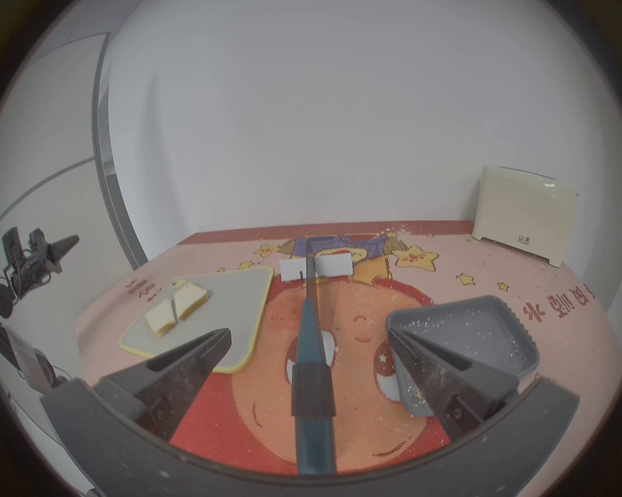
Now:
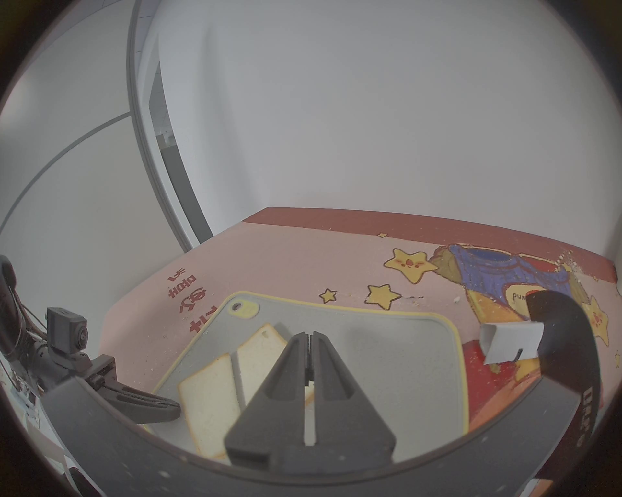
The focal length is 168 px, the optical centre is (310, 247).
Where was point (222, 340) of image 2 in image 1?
[166, 297]
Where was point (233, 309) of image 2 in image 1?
[172, 285]
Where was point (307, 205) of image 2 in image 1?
[224, 228]
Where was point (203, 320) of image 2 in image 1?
[155, 295]
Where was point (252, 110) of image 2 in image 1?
[182, 158]
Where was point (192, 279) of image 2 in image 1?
[144, 281]
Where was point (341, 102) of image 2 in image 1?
[237, 157]
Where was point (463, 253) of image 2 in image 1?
[303, 240]
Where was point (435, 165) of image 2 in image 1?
[293, 192]
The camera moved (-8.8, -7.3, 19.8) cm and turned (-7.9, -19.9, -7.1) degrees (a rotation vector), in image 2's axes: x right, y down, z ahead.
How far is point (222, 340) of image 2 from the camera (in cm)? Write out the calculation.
Same point in image 1: (166, 297)
Lens distortion: too large to triangulate
Depth ≈ 15.4 cm
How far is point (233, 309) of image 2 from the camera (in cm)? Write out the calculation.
Same point in image 1: (172, 285)
Lens distortion: too large to triangulate
Depth ≈ 19.3 cm
